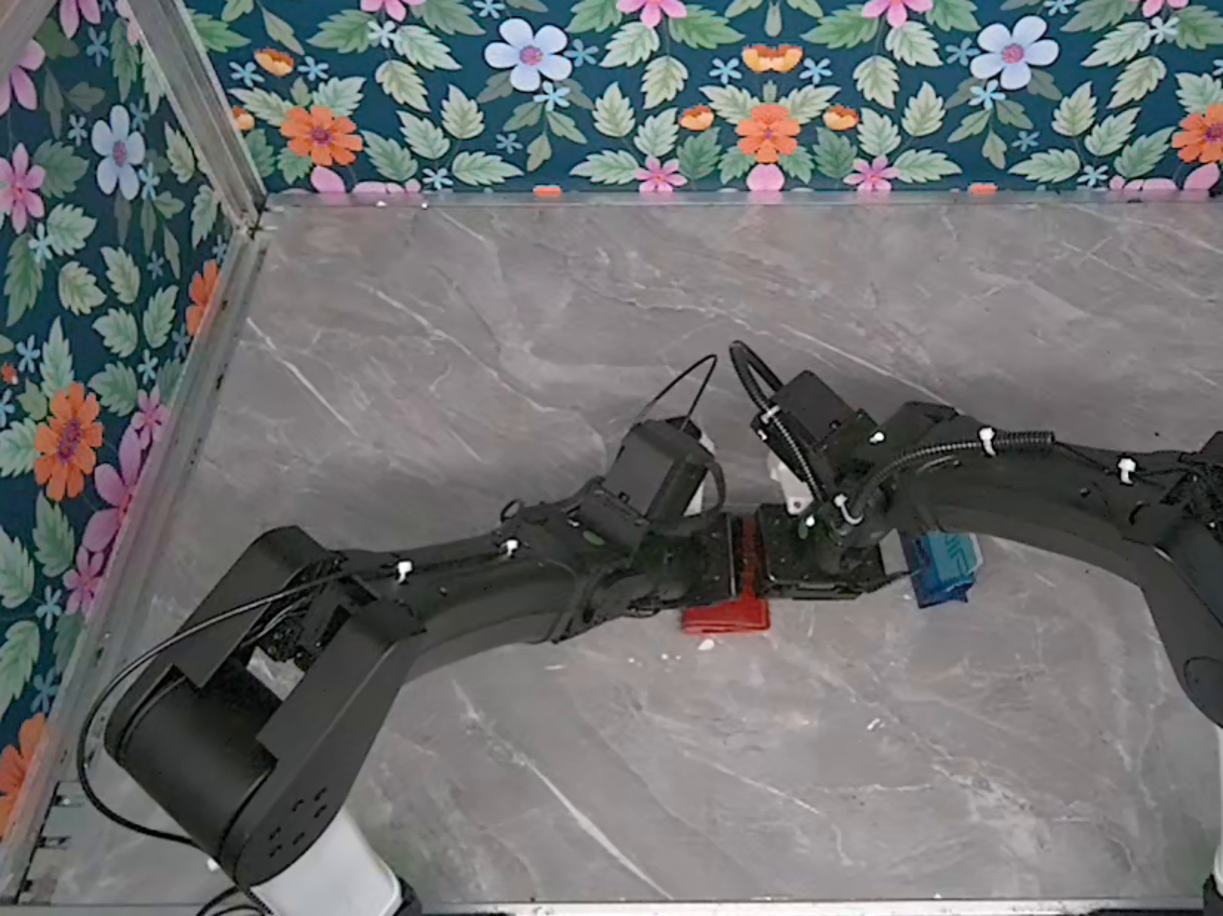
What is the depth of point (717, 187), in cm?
126.0
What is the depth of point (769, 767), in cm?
85.5
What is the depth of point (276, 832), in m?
0.47
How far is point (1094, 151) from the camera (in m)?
1.22
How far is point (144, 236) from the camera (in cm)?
109.1
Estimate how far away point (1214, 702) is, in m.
0.54
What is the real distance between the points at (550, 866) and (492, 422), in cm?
40.0
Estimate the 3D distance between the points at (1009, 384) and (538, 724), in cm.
54.8
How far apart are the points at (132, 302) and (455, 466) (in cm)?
36.4
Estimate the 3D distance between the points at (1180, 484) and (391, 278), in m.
0.87
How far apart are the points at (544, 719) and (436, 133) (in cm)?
64.1
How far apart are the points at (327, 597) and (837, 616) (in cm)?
52.0
